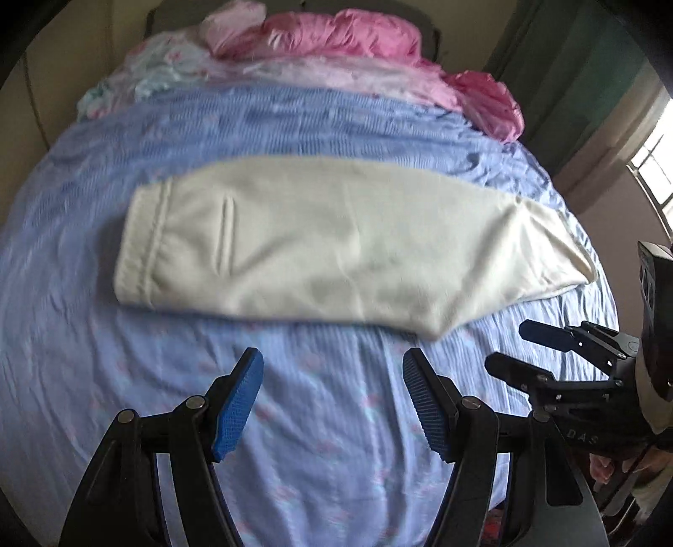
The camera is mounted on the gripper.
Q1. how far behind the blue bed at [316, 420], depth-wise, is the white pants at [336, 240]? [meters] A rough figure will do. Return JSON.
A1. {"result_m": 0.06}

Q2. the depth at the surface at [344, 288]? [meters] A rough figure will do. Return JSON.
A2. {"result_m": 0.26}

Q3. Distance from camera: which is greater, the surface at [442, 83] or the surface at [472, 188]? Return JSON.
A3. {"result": "surface at [442, 83]"}

